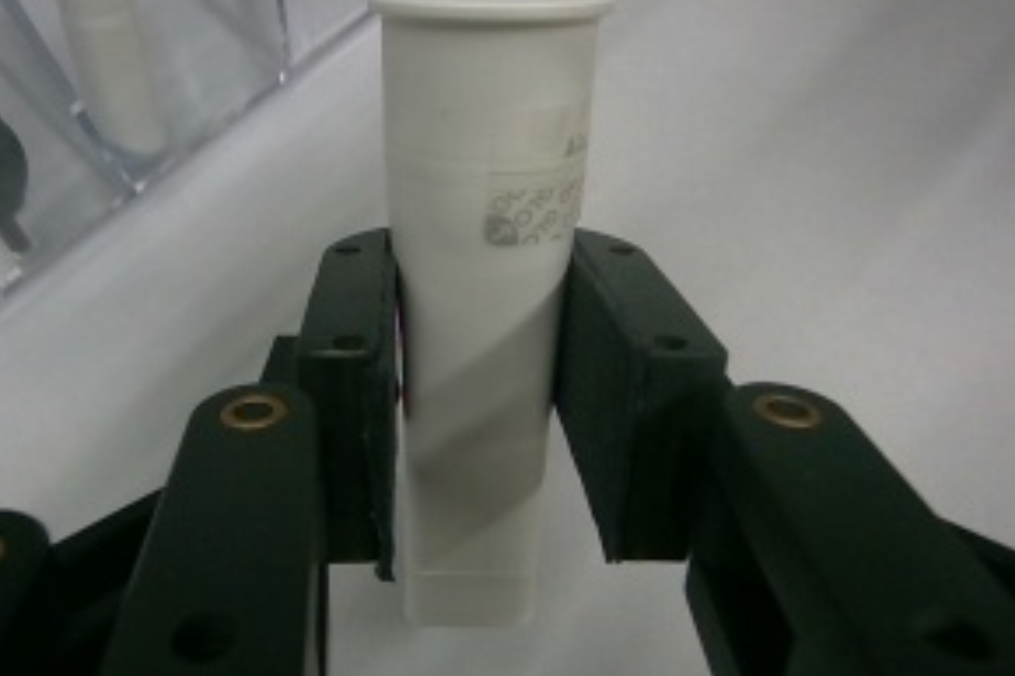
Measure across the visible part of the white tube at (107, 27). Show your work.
Real span ≈ 1.1 cm
Edge pixels: (68, 39), (139, 19)
Span in pixels = √((139 - 68)² + (39 - 19)²) = 74 px
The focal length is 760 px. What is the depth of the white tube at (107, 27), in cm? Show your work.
Distance from the camera = focal length · real span / span in pixels = 760 · 1.1 / 74 = 11.3 cm
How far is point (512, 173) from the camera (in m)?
0.08
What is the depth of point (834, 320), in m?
0.16
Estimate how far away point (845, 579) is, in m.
0.05
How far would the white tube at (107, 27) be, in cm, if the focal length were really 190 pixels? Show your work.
Distance from the camera = focal length · real span / span in pixels = 190 · 1.1 / 74 = 2.8 cm
